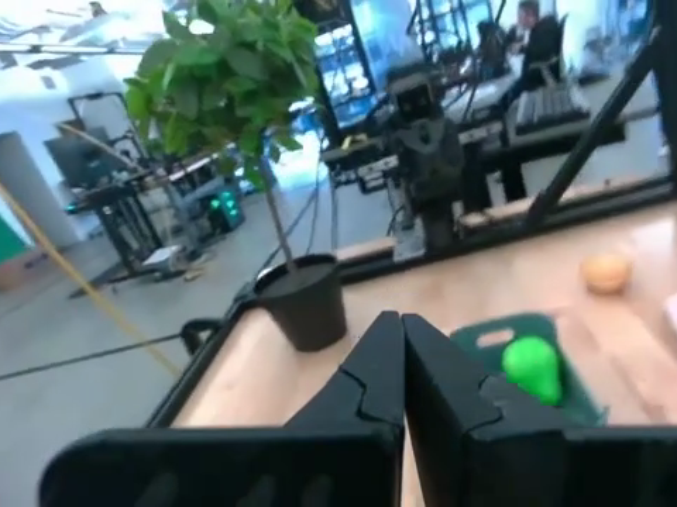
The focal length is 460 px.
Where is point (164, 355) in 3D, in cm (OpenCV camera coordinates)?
(-102.9, 60.7, 275.3)

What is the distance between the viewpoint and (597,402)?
1.213ft

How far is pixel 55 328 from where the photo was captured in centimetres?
397.6

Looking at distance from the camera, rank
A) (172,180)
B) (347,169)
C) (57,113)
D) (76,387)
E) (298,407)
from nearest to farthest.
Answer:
(298,407) → (347,169) → (76,387) → (172,180) → (57,113)

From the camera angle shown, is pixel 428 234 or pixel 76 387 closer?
pixel 428 234

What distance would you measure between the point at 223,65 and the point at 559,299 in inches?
17.62

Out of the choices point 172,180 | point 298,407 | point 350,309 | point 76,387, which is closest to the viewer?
point 298,407

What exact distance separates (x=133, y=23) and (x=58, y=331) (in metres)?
3.223

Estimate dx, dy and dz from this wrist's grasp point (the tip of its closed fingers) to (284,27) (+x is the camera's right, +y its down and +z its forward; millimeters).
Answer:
(-70, -247, 352)

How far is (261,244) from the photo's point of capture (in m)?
4.238

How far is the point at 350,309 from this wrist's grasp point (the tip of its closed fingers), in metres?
0.581

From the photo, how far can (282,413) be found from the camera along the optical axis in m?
0.509

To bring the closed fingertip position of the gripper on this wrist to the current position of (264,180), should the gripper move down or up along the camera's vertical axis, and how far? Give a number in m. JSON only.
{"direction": "up", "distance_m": 0.106}

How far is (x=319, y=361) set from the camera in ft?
1.921

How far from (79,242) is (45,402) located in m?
3.119

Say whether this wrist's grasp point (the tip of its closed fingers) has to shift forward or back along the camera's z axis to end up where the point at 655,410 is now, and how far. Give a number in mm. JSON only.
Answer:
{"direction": "forward", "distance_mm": 232}

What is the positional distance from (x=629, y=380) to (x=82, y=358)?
343.8cm

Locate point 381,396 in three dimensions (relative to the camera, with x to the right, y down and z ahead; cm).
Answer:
(0.6, 2.1, 6.7)

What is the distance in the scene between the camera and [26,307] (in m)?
4.992

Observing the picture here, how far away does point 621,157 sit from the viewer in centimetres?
87.4

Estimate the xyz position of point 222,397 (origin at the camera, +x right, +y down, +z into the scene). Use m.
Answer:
(-0.147, 0.183, 0.584)

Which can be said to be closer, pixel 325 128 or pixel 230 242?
pixel 325 128

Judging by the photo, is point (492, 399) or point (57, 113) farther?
point (57, 113)

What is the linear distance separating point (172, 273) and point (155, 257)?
0.397 m

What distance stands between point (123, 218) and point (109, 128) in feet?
3.182

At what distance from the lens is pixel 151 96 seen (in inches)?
18.76

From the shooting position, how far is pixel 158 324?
3.237 metres
